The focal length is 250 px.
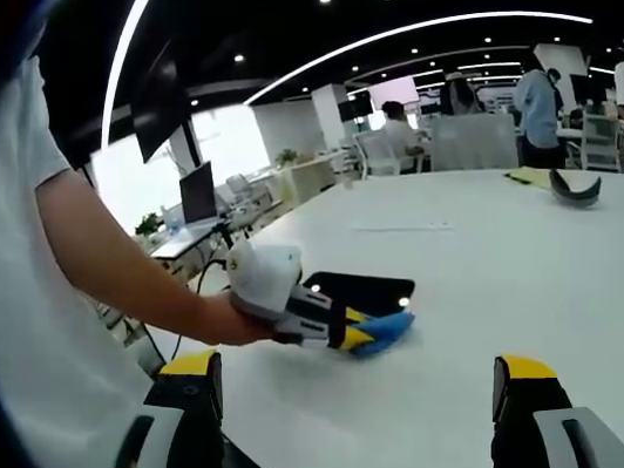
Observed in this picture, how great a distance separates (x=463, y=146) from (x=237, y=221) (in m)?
2.976

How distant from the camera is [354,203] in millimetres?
933

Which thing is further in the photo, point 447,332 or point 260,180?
point 260,180

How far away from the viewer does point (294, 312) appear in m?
0.278

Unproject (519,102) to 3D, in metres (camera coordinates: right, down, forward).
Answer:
(1.691, -1.184, 1.319)

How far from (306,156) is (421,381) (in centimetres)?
471.4

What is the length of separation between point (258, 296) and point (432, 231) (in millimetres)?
451

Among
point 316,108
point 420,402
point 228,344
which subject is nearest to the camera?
point 420,402

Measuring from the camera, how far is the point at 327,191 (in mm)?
1307

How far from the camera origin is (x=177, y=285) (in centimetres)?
23.8

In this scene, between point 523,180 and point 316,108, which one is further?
point 316,108

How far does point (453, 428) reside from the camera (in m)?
0.153

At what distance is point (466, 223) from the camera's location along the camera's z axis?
20.05 inches

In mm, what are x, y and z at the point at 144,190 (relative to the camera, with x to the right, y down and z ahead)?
(-3065, -809, 3685)

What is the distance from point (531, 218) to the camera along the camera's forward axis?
0.410m

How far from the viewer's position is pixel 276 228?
0.981 meters

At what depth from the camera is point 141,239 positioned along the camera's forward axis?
7.110 ft

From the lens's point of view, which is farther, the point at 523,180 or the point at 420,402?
the point at 523,180

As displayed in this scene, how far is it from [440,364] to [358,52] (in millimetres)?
5667

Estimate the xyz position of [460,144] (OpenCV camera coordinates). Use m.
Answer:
(0.697, -0.446, 0.980)

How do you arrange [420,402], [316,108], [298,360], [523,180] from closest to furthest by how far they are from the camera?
[420,402], [298,360], [523,180], [316,108]

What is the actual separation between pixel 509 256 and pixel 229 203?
4.296m

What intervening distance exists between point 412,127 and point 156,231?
10.126 ft
